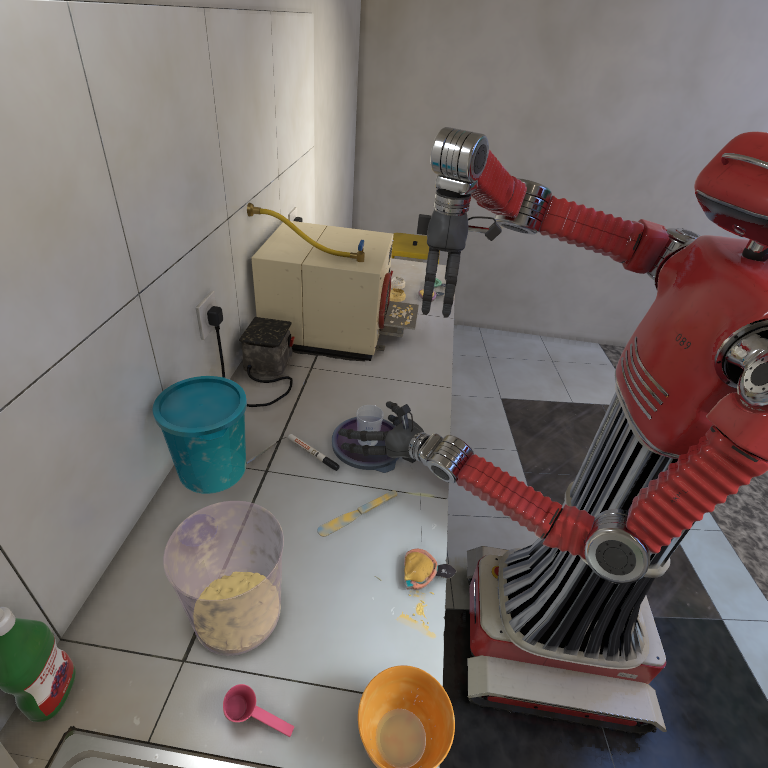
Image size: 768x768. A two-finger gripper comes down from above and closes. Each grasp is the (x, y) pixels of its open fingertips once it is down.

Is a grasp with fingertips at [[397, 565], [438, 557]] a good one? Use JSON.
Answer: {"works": true}

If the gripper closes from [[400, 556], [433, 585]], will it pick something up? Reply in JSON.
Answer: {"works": true}

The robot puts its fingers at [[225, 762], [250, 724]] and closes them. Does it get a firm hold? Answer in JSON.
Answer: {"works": false, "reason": "finger_hits_object"}

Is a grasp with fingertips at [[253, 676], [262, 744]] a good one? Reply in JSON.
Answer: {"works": true}

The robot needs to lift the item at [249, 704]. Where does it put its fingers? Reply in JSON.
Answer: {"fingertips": [[244, 739], [267, 704]]}

